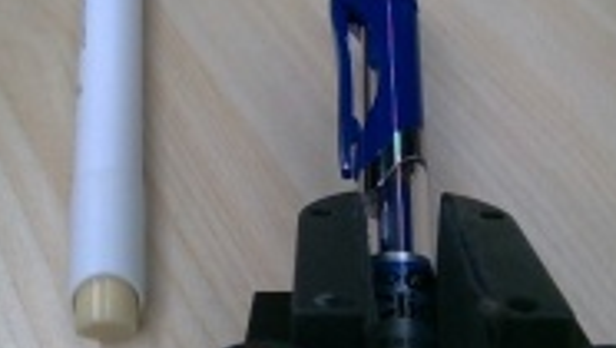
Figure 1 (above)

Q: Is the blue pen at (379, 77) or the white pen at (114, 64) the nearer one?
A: the blue pen
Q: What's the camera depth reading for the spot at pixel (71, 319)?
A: about 13.0 centimetres
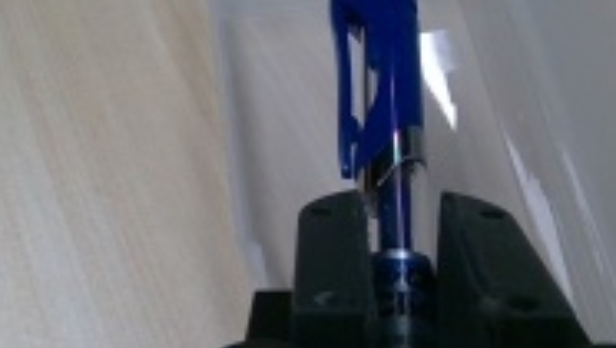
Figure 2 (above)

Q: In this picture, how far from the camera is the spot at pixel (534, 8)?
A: about 17.3 centimetres
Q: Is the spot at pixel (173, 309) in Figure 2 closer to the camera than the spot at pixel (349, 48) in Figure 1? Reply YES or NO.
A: NO
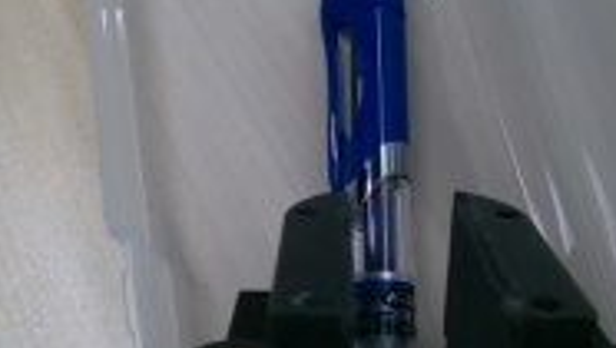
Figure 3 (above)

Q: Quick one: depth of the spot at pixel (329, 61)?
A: about 11.7 centimetres
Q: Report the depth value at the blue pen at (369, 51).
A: about 11.1 centimetres
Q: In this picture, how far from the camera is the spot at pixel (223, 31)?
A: about 14.5 centimetres
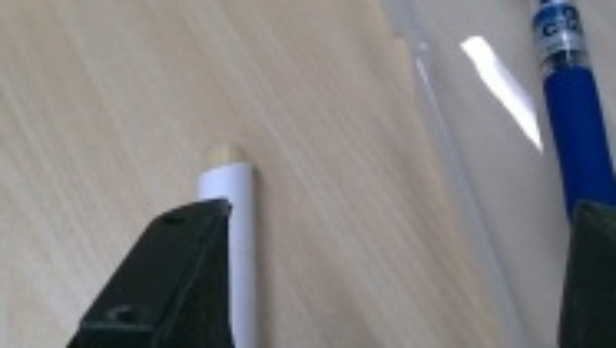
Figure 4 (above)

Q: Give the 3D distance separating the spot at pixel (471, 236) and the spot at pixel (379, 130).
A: about 3.6 centimetres
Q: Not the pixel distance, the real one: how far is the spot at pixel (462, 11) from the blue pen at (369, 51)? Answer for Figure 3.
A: about 4.2 centimetres
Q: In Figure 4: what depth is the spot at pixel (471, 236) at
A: about 16.0 centimetres
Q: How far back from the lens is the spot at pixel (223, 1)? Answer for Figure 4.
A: about 20.6 centimetres
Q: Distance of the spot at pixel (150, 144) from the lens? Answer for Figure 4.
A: about 18.4 centimetres
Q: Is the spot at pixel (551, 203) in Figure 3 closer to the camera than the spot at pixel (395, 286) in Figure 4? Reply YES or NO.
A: YES
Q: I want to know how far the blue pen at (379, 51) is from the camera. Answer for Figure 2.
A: about 11.3 centimetres
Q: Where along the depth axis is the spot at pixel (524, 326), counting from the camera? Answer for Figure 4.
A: about 14.8 centimetres
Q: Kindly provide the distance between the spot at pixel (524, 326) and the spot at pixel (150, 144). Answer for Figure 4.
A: about 10.0 centimetres
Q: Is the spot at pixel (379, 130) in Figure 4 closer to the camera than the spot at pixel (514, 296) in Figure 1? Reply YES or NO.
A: NO
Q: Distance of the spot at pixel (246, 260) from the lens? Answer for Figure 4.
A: about 15.6 centimetres
